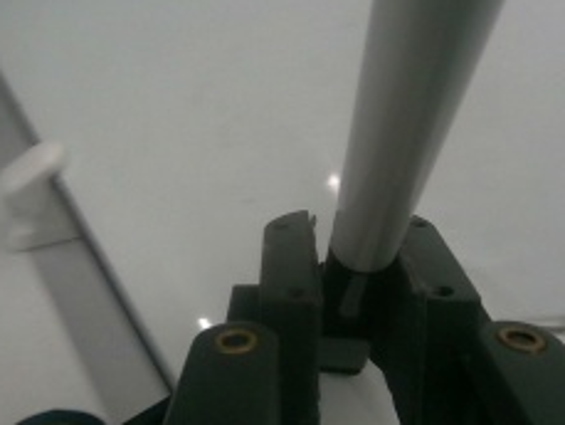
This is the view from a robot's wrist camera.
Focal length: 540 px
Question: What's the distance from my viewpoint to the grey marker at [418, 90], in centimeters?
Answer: 5.8

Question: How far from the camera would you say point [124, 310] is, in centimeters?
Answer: 13.9

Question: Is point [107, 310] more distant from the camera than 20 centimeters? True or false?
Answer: False

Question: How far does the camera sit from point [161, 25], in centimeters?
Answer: 18.0

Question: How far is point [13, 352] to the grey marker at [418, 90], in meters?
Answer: 0.142

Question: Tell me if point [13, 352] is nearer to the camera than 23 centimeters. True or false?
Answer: True

